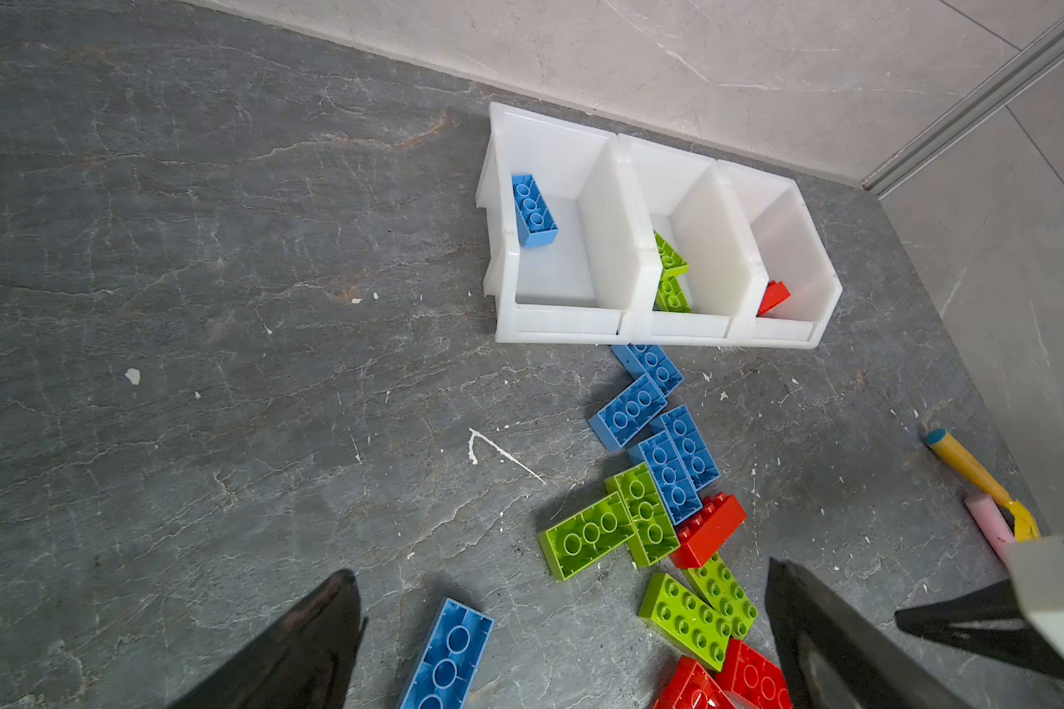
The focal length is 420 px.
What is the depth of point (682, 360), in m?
0.42
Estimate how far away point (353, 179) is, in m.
0.36
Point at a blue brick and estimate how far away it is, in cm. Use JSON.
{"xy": [673, 420], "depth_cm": 36.4}
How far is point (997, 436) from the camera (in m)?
0.59
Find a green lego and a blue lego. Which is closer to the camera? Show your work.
Green lego: at (685, 618), depth ~ 30.0 cm
Blue lego: at (431, 704), depth ~ 22.9 cm
Depths: 22.9 < 30.0
Closer to the camera: blue lego
